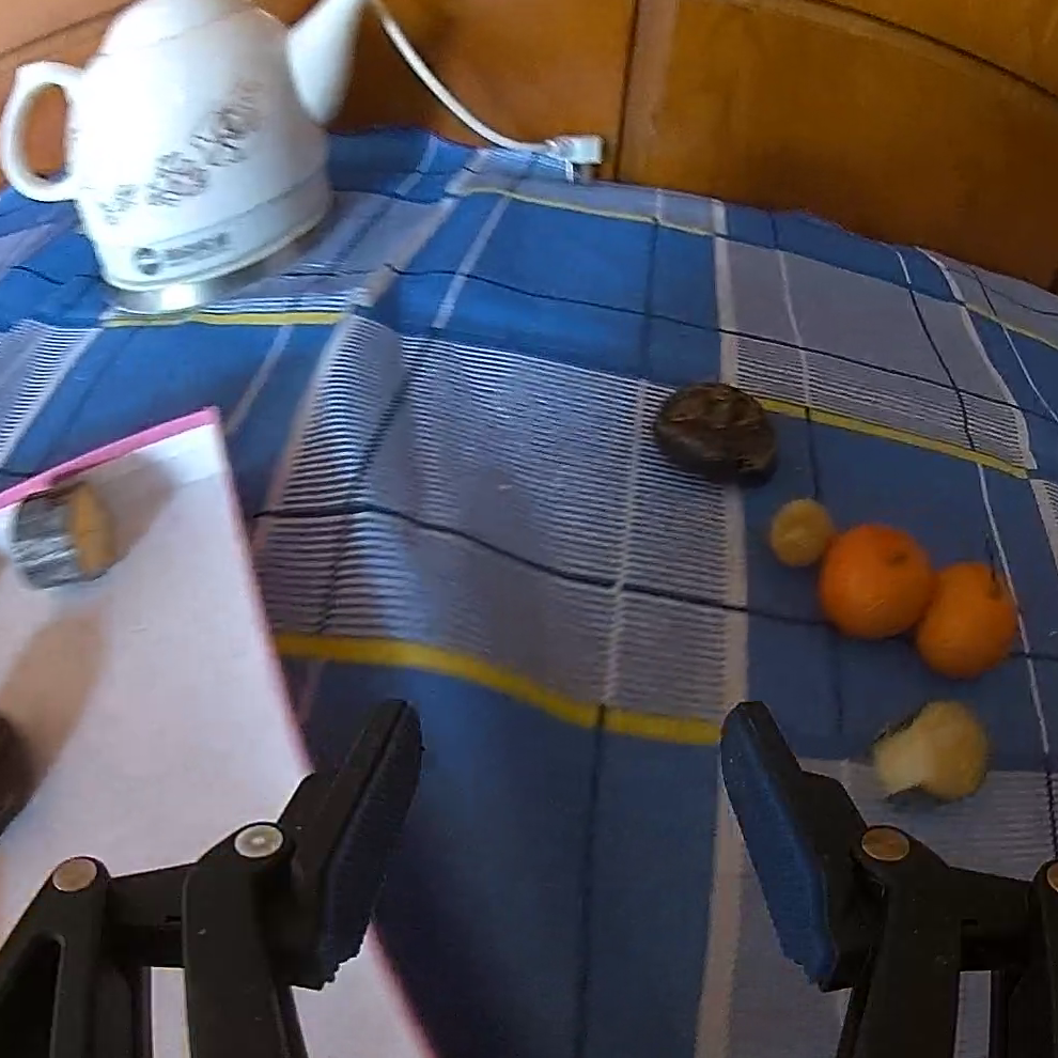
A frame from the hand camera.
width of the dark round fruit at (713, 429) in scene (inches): 1.9
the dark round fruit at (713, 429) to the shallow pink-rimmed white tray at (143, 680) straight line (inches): 8.7
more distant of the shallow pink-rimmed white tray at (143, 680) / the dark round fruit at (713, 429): dark round fruit
